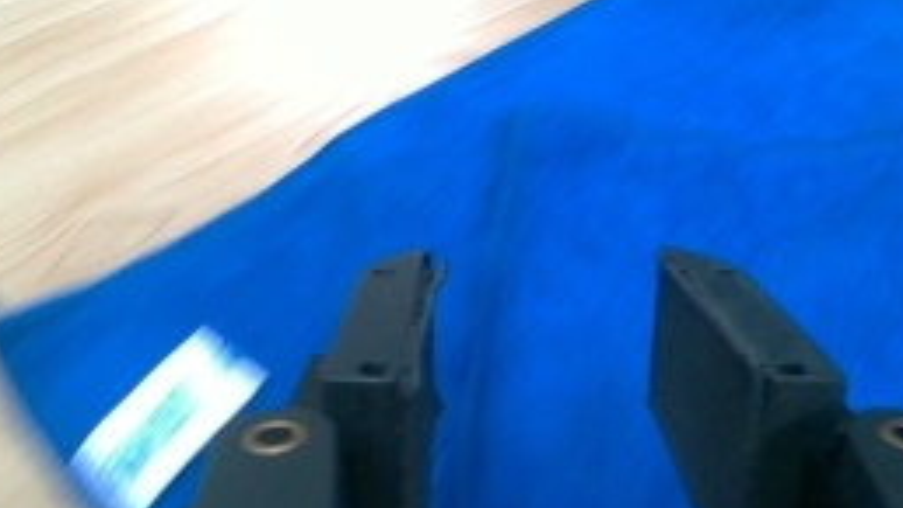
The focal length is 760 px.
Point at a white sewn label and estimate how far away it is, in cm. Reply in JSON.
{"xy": [138, 450], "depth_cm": 15.4}
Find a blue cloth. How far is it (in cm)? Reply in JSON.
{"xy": [789, 113], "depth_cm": 21.6}
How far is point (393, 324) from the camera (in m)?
0.087
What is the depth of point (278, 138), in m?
0.207
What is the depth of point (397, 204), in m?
0.192
